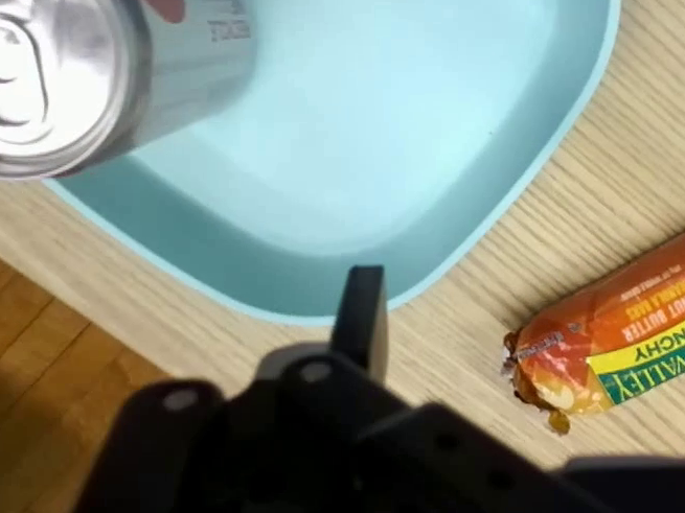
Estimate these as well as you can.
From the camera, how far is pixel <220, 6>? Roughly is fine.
23 centimetres

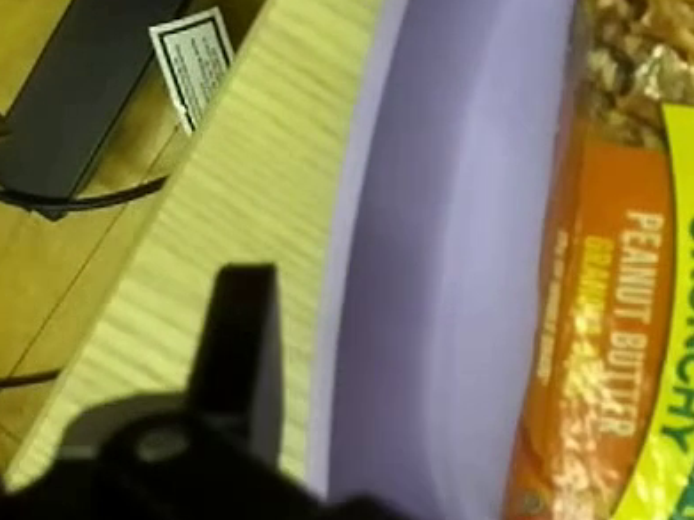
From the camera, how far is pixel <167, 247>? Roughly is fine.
23 centimetres

